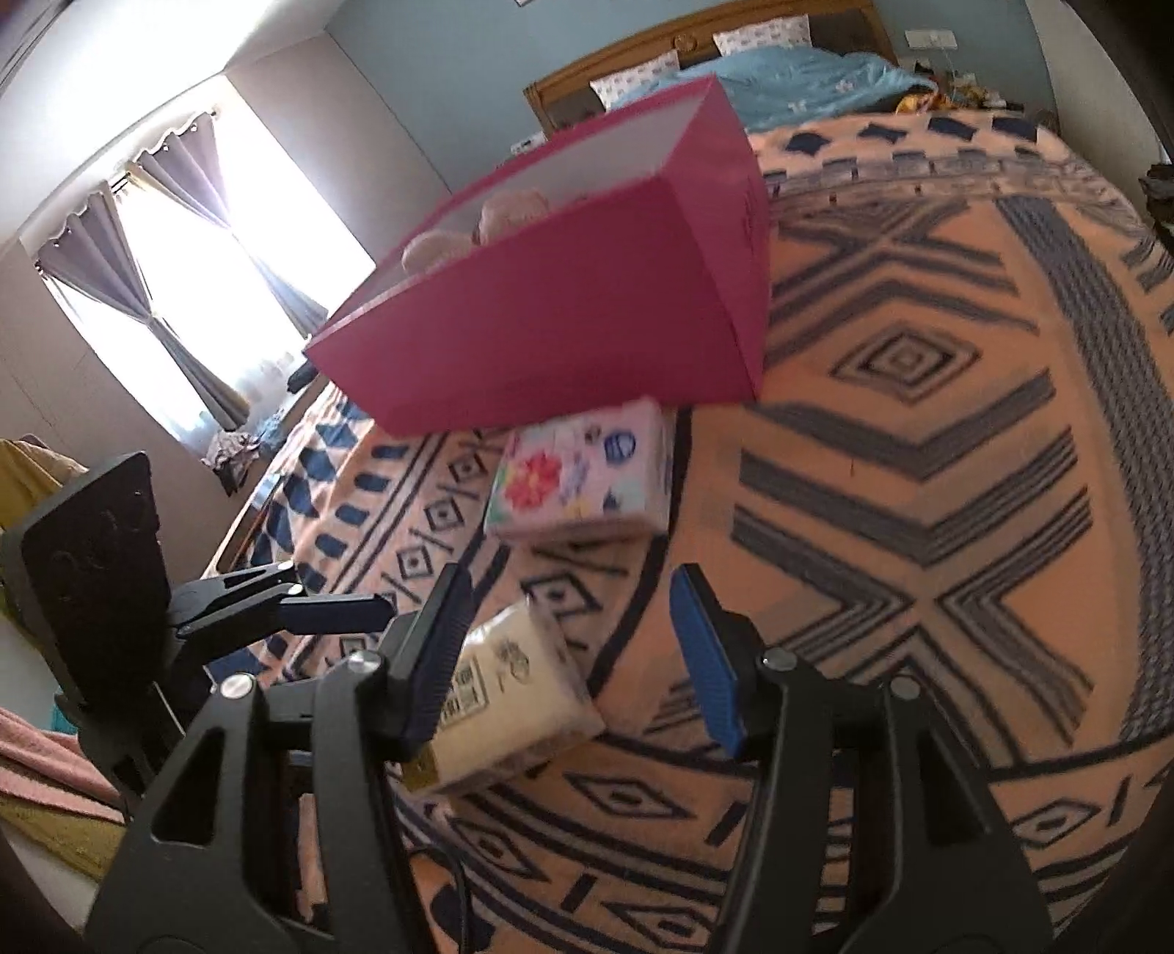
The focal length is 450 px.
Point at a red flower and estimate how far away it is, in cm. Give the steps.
Location: (536, 478)
Edges: (510, 502), (556, 457)
Span in the image = sqrt((556 - 510)^2 + (502 - 457)^2) = 64 px
Real span: about 2.6 cm
Distance = focal length * real span / span in the image = 450 * 2.6 / 64 = 18.3 cm
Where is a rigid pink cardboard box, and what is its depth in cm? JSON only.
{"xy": [637, 289], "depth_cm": 15.0}
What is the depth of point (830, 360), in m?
0.17
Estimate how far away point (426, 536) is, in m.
0.24
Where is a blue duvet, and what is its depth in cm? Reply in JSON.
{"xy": [768, 104], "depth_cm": 93.3}
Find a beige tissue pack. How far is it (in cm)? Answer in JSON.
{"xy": [519, 707], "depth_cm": 12.3}
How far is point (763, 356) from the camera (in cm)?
18.7
